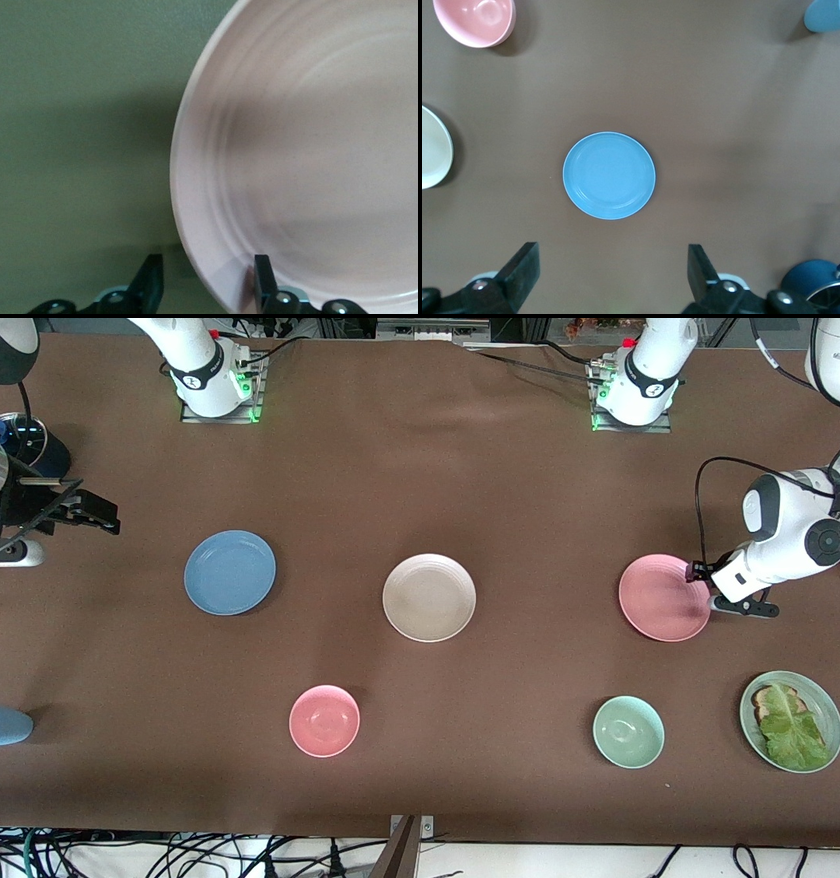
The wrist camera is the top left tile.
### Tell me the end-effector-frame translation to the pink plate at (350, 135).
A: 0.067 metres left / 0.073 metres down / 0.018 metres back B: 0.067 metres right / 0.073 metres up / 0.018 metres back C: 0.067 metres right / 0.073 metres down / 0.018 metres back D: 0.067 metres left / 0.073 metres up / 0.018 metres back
B

